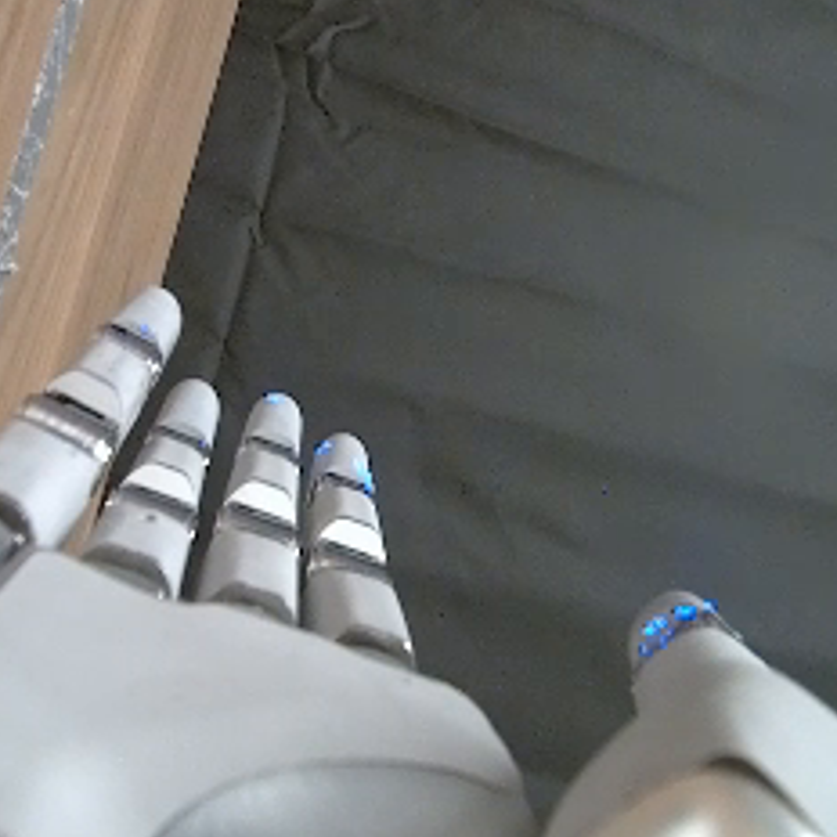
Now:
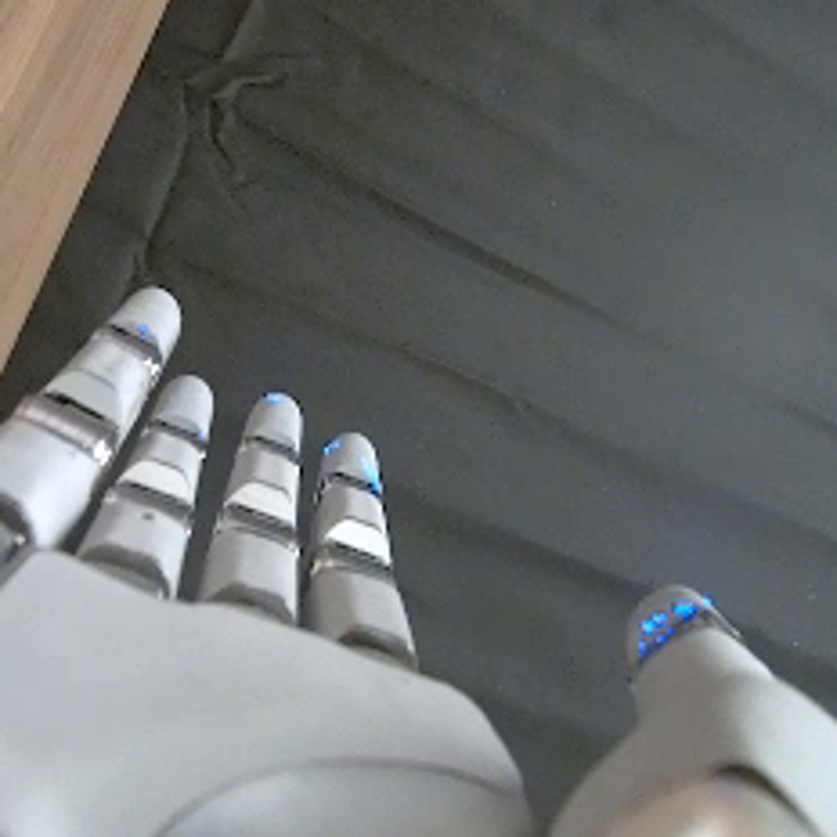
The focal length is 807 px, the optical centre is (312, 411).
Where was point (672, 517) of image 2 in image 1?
[834, 422]
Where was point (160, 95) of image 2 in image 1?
[254, 59]
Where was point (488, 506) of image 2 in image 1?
[635, 434]
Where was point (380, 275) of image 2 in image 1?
[498, 211]
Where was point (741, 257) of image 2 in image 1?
out of view
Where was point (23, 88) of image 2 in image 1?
[142, 85]
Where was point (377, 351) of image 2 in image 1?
[503, 290]
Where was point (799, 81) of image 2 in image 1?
out of view
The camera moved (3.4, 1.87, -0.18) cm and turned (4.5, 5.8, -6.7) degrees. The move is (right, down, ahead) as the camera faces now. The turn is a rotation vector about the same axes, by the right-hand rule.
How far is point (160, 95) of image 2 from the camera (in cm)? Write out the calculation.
In image 1: (254, 59)
Lens distortion: small, but non-square pixels can throw off triangulation
Depth ≈ 57.0 cm
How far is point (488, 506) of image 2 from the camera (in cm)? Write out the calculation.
In image 1: (635, 434)
Lens distortion: small
Corrected for the turn = (635, 434) rotated by (-4.5, -5.8, 6.7) degrees = (537, 528)
Disparity in x = 537 - 488 = 49 px
Pixels from centre = 537 - 312 = 225 px
Depth = (focal length * move right - pixels from centre * move ahead) / disparity = (807 * 3.4 - 225 * (-0.18)) / 49 = (2743.8 - (-40.5)) / 49 = 2784.3 / 49 = 56.8 cm
